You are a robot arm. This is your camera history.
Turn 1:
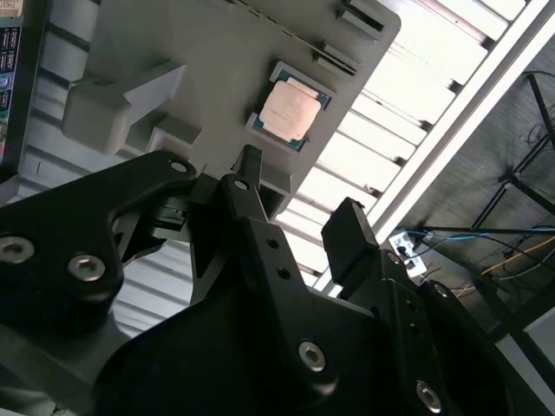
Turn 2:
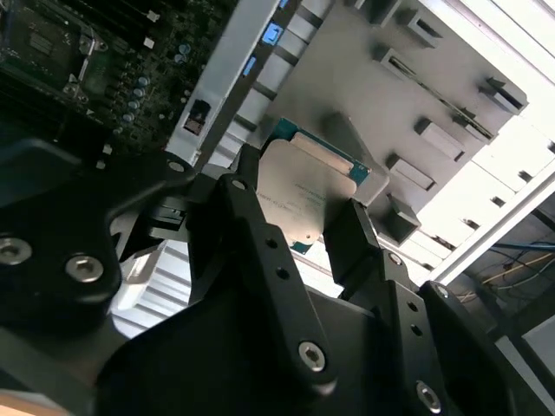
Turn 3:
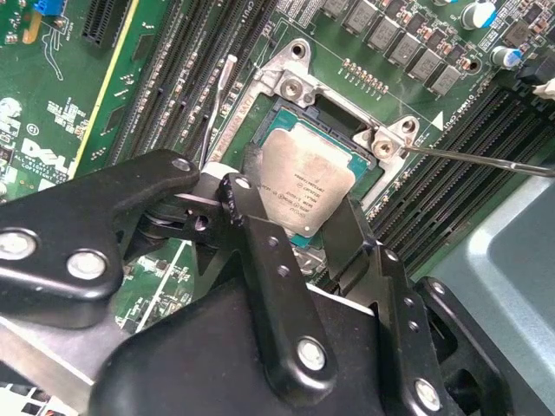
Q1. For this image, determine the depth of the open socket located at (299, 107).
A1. 14.3 centimeters.

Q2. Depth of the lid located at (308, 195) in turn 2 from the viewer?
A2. 14.5 centimeters.

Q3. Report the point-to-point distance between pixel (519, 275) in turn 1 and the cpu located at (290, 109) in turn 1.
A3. 157.2 centimeters.

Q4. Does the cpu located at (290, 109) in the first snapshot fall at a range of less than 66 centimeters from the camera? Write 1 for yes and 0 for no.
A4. 1

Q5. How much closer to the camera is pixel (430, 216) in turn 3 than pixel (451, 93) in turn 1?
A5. 13.5 centimeters.

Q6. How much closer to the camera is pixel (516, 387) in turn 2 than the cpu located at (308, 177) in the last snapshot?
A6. 6.9 centimeters.

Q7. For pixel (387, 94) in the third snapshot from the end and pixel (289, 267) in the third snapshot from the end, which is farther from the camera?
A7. Pixel (387, 94) in the third snapshot from the end.

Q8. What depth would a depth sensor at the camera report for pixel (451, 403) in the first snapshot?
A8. 6.9 centimeters.

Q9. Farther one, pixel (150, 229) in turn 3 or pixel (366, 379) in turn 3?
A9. Pixel (150, 229) in turn 3.

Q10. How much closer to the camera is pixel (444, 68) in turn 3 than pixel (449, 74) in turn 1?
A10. 16.4 centimeters.

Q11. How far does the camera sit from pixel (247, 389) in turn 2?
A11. 6.0 centimeters.

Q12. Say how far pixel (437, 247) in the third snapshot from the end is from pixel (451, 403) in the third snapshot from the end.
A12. 142.5 centimeters.

